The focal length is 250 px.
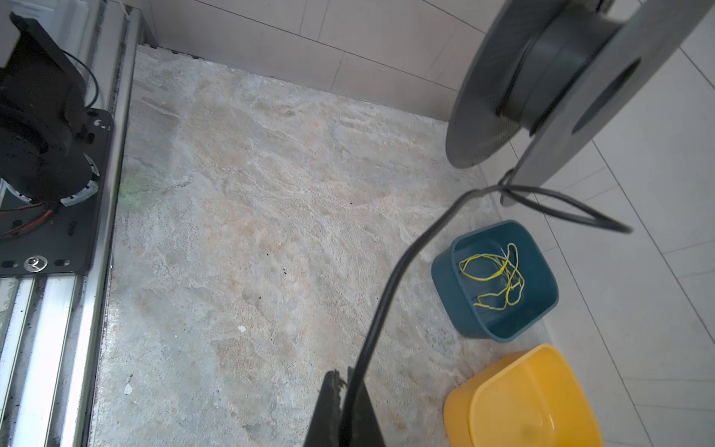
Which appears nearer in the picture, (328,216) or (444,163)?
(328,216)

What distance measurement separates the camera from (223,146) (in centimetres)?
38.1

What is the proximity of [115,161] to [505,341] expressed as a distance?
575 mm

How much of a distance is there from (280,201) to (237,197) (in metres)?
0.060

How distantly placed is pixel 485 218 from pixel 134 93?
0.674 metres

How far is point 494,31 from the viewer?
0.612ft

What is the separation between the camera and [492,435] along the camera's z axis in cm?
37.5

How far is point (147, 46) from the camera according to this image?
0.416 meters

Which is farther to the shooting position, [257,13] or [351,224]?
[257,13]

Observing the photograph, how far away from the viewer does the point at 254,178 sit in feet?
1.251

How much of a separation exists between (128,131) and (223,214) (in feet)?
0.520

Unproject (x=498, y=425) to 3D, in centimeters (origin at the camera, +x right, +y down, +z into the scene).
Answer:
(21.8, 29.2, 38.6)

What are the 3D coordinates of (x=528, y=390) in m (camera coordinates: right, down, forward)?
(0.296, 0.271, 0.440)

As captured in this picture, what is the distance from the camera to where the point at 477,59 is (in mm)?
195

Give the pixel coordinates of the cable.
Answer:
[398, 277]

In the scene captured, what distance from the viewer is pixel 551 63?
20.6 cm

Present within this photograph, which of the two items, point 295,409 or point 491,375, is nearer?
point 295,409

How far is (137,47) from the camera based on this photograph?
388 millimetres
